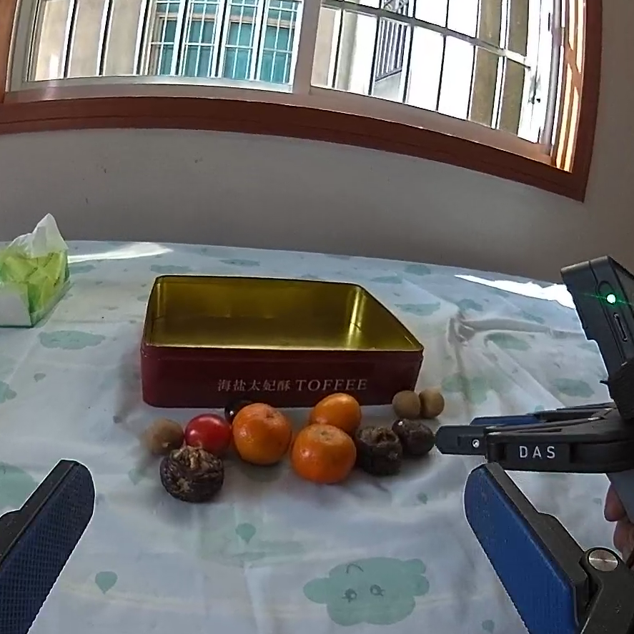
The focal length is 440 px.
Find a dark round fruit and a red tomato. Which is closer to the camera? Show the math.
Dark round fruit: pixel (191, 472), depth ≈ 24.4 cm
Red tomato: pixel (206, 430), depth ≈ 27.7 cm
Comparison: 24.4 < 27.7
Closer: dark round fruit
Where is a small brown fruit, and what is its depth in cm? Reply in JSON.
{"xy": [405, 404], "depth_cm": 34.7}
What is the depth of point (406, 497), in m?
0.27
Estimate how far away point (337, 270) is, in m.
0.75
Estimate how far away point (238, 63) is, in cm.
93.9
